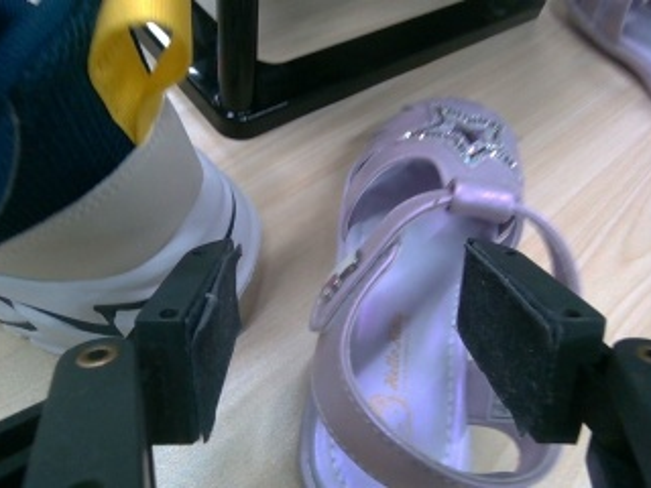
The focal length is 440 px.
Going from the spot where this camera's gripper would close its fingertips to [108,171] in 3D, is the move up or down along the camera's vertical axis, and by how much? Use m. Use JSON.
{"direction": "up", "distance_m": 0.024}

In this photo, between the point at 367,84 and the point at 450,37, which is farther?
the point at 450,37

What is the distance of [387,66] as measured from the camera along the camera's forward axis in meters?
0.251

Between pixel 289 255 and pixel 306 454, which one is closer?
pixel 306 454

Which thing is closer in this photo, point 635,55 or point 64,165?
point 64,165

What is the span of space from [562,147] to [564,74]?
2.89 inches

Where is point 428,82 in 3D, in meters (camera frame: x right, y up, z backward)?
(0.060, 0.096, -0.263)

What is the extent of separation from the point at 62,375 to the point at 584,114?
30.3cm

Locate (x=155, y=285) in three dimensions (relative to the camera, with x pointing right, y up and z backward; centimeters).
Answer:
(-4.9, -1.2, -12.5)

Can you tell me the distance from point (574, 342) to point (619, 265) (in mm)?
172

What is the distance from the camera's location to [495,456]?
0.153 metres

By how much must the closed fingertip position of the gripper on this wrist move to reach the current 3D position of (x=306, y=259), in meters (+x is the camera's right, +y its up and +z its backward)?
(-0.013, 0.001, -0.069)

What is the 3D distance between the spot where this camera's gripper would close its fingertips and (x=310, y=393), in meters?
0.059

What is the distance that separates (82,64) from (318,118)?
0.156m

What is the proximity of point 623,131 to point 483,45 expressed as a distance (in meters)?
0.101

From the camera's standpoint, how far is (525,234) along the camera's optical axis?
0.211 m

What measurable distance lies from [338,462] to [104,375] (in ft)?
0.291

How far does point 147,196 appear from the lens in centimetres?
11.1

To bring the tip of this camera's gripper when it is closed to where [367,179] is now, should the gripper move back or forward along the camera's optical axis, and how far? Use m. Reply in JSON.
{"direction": "forward", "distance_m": 0.052}

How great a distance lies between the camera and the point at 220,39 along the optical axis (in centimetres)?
17.9

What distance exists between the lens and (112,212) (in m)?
0.105

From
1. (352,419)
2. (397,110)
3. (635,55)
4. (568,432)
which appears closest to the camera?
(568,432)

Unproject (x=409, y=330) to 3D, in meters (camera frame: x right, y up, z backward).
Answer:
(0.029, -0.030, -0.155)

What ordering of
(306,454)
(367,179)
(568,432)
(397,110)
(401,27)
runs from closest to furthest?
1. (568,432)
2. (306,454)
3. (367,179)
4. (397,110)
5. (401,27)

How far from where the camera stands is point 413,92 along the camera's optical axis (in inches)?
10.06

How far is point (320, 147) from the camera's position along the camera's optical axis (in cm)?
21.9

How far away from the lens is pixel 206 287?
8.3cm
